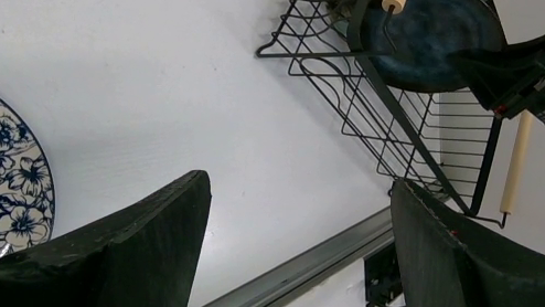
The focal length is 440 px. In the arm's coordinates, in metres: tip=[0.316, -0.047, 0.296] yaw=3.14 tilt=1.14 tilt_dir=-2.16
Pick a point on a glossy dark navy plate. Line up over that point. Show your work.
Glossy dark navy plate: pixel (444, 20)
Spot straight below the gripper: (38, 150)
Offset right in the picture ~ 0.366 m
Offset up in the picture ~ 0.141 m
Picture right, in the arm's axes = (cos(yaw), sin(yaw)) = (cos(3.14), sin(3.14)) = (-1.000, 0.002)
Picture up, in the arm's axes = (-sin(yaw), cos(yaw)) = (-0.002, -1.000)
Move = offset right * picture right + offset up * picture up = 0.366 * (-1.000, 0.002) + 0.141 * (-0.002, -1.000) = (-0.366, -0.140) m
Goal = tip + move = (0.316, -0.047) + (-0.366, -0.140) = (-0.050, -0.187) m
Distance to move = sqrt((-0.366)**2 + (-0.140)**2) = 0.392 m
Lined up before the move (within 0.02 m)? 0.392 >= 0.02, so no
